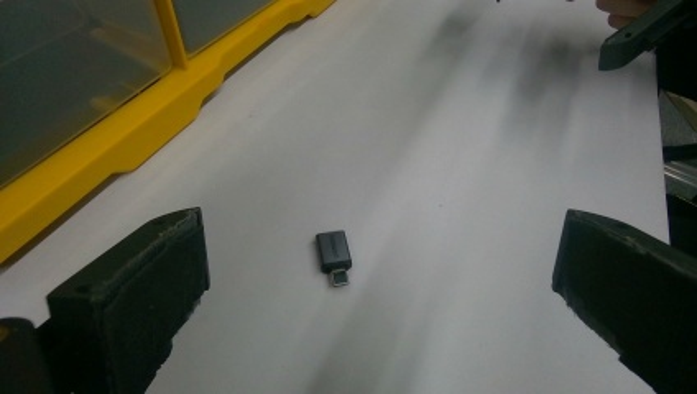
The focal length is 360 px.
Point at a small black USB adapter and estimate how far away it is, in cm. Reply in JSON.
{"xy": [332, 243], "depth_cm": 17.5}
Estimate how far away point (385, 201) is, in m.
0.203
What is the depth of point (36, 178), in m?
0.150
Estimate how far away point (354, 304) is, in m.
0.167
